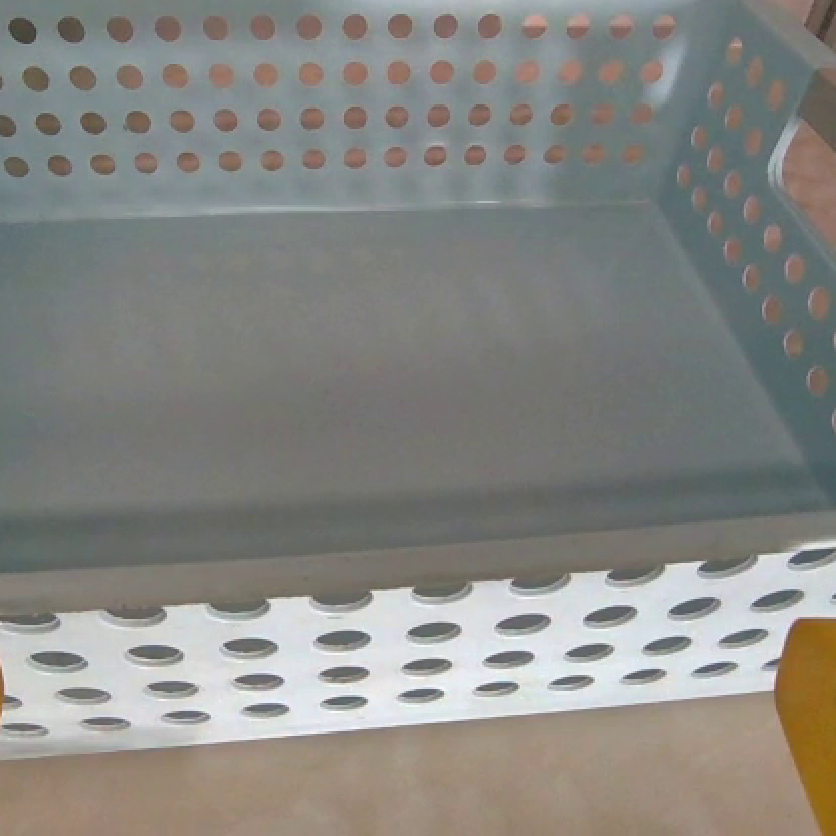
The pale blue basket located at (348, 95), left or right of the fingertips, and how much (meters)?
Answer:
left 0.013
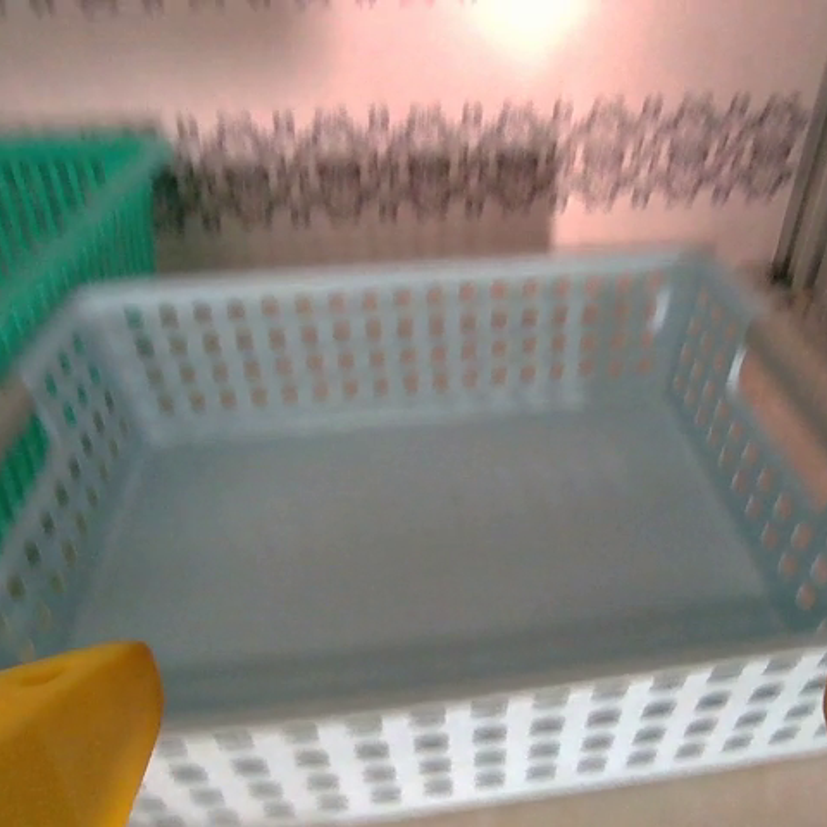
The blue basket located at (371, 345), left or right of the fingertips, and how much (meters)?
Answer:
left 0.057
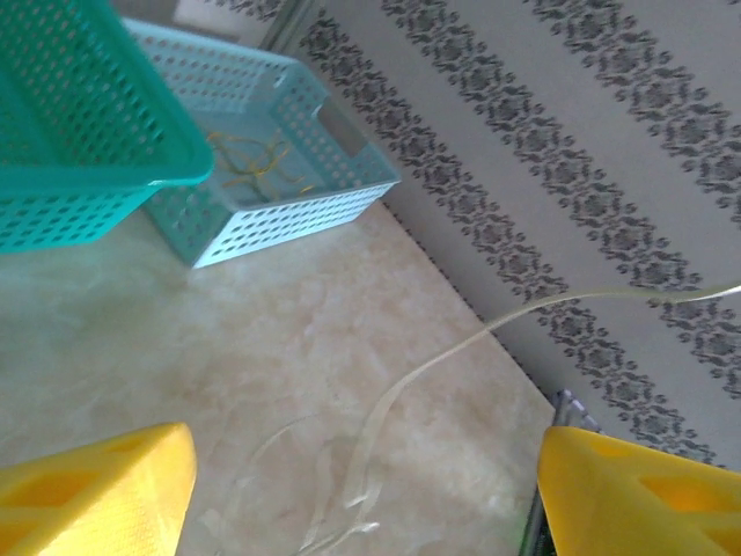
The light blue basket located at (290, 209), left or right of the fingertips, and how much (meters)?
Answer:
left 0.064
